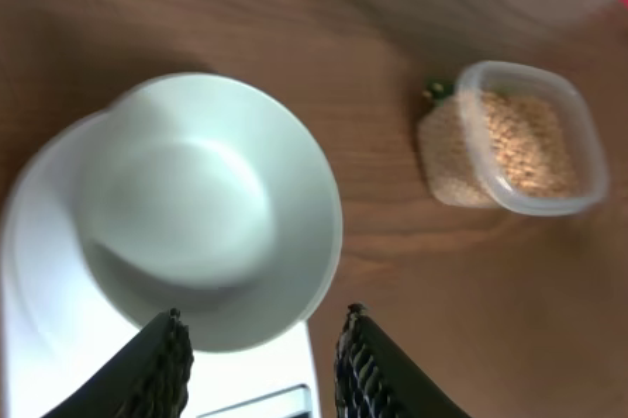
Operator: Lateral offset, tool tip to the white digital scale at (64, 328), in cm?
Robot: The lateral move that lines the hand up with the white digital scale at (64, 328) is 8.5 cm to the left.
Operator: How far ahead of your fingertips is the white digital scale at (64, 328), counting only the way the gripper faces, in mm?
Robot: Along the tool axis, the white digital scale at (64, 328) sits beyond the tool tip by 75 mm.
